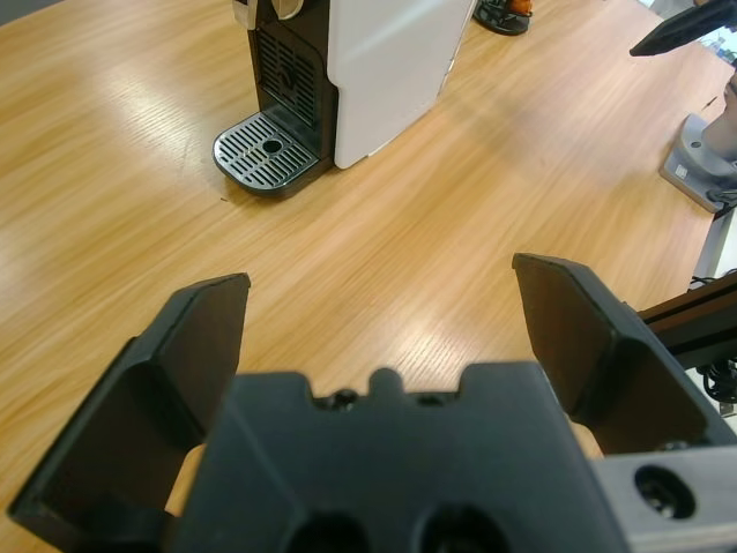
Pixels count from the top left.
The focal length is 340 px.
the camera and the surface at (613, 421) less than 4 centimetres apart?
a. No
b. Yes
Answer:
a.
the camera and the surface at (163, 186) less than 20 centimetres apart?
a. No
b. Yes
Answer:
a.
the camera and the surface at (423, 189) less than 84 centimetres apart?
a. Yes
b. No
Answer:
a.
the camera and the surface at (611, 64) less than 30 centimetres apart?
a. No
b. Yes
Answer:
a.
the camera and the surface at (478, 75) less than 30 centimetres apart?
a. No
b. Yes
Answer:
a.
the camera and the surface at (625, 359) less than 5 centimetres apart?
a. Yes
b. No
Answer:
b.
